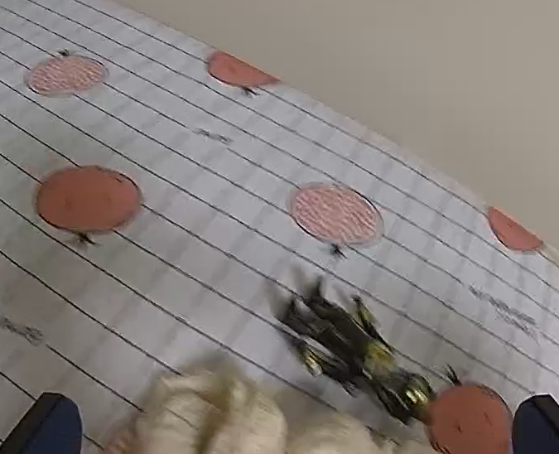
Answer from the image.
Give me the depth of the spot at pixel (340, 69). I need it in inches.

18.2 in or so.

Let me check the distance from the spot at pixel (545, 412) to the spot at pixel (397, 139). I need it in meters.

It's about 0.399 m.

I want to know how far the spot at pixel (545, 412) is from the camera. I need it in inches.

It's 3.6 in away.

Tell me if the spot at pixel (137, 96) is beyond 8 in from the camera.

yes

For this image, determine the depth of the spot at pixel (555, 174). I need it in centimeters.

42.2 cm, roughly.

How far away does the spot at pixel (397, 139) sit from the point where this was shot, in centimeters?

Roughly 46.7 cm from the viewpoint.

